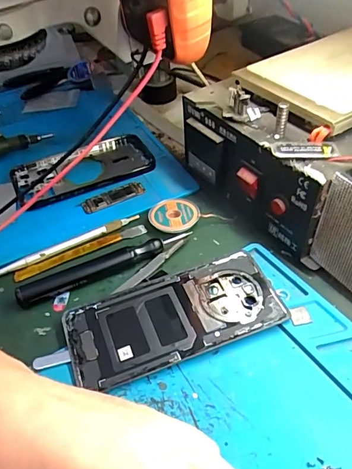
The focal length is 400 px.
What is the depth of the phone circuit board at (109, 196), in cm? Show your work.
Edges: (82, 208), (142, 185)
Real size across the line of sight: about 6.4 cm
Apparent size = sqrt((142 - 82)^2 + (208 - 185)^2) = 64 px
Distance from the camera = focal length * real size / apparent size = 400 * 6.4 / 64 = 40.0 cm
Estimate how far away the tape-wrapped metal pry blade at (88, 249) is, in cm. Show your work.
Edges: (13, 278), (144, 227)
Real size across the line of sight: about 12.6 cm
Apparent size = sqrt((144 - 13)^2 + (278 - 227)^2) = 141 px
Distance from the camera = focal length * real size / apparent size = 400 * 12.6 / 141 = 35.7 cm
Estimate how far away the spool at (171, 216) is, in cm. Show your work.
Edges: (147, 218), (200, 213)
Real size across the line of sight: about 4.9 cm
Apparent size = sqrt((200 - 147)^2 + (218 - 213)^2) = 53 px
Distance from the camera = focal length * real size / apparent size = 400 * 4.9 / 53 = 37.0 cm
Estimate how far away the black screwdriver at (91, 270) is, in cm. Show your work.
Edges: (16, 301), (186, 233)
Real size across the line of sight: about 15.2 cm
Apparent size = sqrt((186 - 16)^2 + (301 - 233)^2) = 183 px
Distance from the camera = focal length * real size / apparent size = 400 * 15.2 / 183 = 33.2 cm
